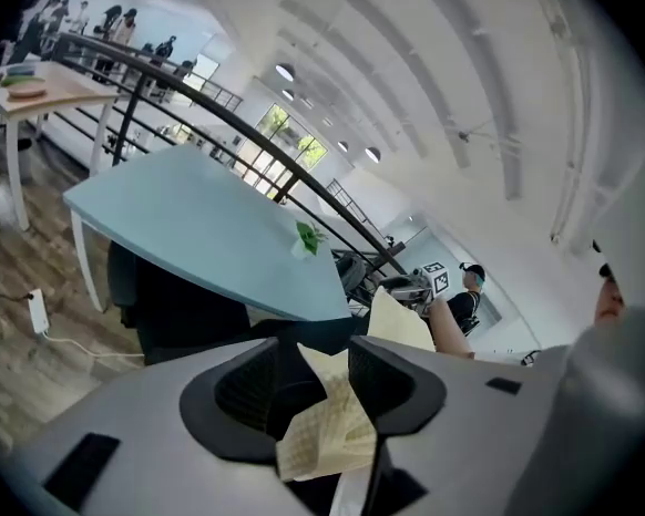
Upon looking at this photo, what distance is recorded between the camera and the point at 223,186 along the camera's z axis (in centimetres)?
75.4

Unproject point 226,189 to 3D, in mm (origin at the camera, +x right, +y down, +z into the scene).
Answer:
(-493, -356, 758)

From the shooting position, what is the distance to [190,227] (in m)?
0.458

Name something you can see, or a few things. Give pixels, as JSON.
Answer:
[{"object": "yellow cloth", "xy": [328, 429]}, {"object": "dark chair", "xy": [180, 307]}]

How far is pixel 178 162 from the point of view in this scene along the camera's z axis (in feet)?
1.911

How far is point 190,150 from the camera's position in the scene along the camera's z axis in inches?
28.36

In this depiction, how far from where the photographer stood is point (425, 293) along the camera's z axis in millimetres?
425

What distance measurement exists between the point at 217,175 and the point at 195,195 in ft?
1.018

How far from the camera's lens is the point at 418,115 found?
3.109 metres

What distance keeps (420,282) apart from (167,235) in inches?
29.14

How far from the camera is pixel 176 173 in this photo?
0.531m

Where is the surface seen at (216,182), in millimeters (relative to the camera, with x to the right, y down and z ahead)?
(-542, -394, 729)

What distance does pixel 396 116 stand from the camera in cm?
375.1

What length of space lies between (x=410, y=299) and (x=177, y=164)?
3.534 ft
